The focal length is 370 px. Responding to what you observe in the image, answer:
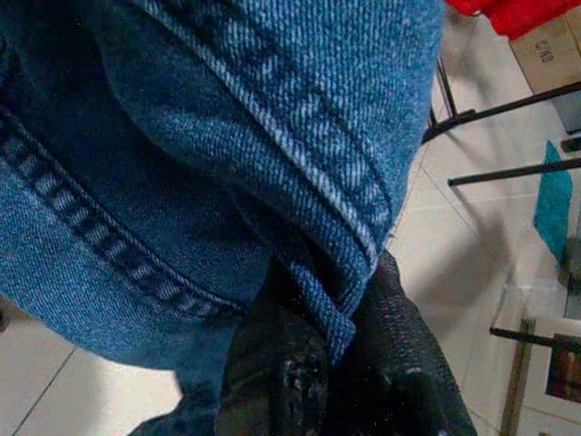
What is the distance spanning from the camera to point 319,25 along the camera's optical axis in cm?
5.7

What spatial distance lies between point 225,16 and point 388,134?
0.032 meters

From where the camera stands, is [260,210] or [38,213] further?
[38,213]

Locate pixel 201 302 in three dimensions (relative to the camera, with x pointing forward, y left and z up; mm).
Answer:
(119, 29, -29)

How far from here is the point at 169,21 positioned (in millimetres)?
57

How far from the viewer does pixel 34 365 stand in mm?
616

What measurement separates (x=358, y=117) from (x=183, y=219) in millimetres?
70

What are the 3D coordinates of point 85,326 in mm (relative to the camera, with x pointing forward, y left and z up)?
(124, 70, -39)

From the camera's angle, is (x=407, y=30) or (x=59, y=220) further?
(x=59, y=220)

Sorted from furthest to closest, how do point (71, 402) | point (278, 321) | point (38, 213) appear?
1. point (71, 402)
2. point (38, 213)
3. point (278, 321)

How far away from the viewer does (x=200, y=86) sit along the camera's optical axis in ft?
0.193

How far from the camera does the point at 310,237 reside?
0.060 meters

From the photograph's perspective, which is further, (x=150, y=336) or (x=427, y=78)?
(x=150, y=336)

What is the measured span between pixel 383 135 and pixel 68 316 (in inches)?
4.68

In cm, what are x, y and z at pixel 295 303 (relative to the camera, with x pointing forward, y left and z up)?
(6.0, -0.1, -1.5)

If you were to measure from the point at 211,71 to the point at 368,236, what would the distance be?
0.036 meters

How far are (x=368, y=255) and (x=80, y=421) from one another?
780 mm

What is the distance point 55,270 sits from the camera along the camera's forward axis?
0.119m

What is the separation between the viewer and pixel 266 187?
0.059 metres

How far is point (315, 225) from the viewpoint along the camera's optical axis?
0.059 metres

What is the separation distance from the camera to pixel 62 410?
0.628 m

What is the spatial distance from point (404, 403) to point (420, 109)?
0.051 meters

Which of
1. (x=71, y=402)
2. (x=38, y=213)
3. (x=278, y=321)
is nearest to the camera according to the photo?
(x=278, y=321)
